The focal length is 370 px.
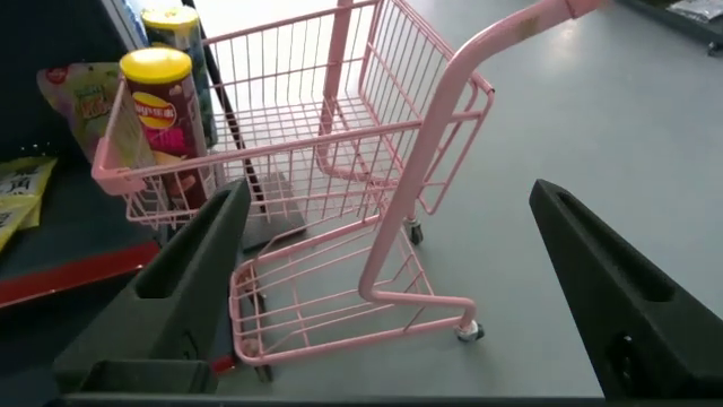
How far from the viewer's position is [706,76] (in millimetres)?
1941

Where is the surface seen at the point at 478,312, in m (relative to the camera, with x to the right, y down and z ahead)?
(0.361, 0.322, 1.109)

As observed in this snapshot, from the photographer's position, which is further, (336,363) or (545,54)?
(545,54)

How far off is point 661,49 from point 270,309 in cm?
256.5

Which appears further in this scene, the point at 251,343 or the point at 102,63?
the point at 251,343

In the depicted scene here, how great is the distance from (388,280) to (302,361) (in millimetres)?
335

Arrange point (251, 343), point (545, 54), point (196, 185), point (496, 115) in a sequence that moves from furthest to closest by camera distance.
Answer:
point (545, 54) > point (496, 115) > point (251, 343) > point (196, 185)

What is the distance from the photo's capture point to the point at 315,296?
1.08m

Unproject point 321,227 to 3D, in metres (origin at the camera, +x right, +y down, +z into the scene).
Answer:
(-0.123, 0.078, 1.262)

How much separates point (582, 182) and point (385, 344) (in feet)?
3.36

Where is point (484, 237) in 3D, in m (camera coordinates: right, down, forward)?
(0.434, 0.114, 1.274)

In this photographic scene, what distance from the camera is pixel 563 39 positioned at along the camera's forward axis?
2.22 m

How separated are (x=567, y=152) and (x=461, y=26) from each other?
4.015ft

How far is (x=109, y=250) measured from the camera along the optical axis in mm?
610

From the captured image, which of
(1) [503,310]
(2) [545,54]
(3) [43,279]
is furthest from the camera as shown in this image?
(2) [545,54]

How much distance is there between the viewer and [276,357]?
2.847 ft

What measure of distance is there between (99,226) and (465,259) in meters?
1.00

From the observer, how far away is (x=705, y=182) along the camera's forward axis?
4.753 feet

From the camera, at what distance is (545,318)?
109.8 centimetres

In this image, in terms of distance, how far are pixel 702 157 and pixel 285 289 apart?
5.805ft

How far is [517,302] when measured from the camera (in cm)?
112.9

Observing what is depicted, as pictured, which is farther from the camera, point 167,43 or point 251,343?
point 251,343

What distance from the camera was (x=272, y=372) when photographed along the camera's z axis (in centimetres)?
97.9
